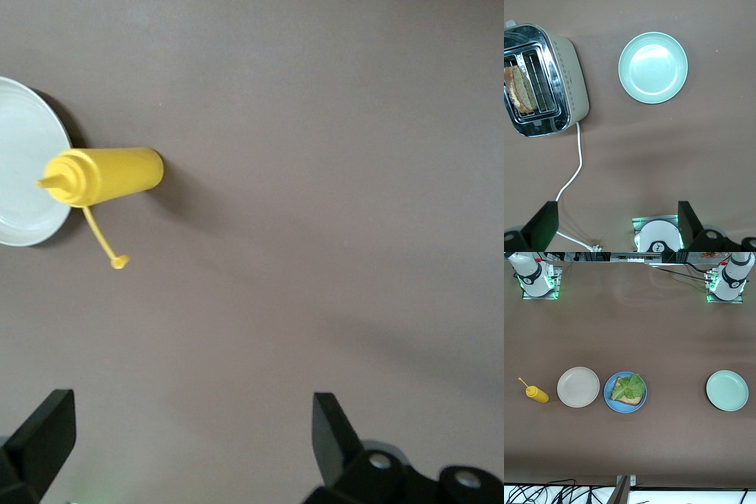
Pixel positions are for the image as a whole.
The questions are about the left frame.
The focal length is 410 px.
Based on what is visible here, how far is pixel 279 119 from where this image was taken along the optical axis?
15.88 inches

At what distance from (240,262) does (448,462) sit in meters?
0.325

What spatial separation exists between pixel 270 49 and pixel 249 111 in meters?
0.059

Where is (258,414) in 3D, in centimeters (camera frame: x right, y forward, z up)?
(0.8, 50.6, -20.2)

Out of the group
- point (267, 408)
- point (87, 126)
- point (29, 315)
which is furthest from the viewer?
point (29, 315)

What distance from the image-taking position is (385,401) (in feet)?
1.520

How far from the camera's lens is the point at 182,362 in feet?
1.676

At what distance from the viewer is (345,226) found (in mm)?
419

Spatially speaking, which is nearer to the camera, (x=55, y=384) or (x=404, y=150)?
(x=404, y=150)

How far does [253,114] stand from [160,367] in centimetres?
33.1

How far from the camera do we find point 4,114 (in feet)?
1.515

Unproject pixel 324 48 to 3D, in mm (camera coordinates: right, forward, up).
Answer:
(67, 379, 189)

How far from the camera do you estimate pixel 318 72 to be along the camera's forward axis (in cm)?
38.6

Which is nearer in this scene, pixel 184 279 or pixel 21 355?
pixel 184 279

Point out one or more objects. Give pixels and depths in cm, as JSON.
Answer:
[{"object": "squeeze bottle", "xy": [106, 174], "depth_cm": 33.2}]

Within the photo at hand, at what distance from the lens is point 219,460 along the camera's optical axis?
541mm

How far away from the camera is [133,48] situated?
41.6 cm

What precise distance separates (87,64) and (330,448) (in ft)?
1.487
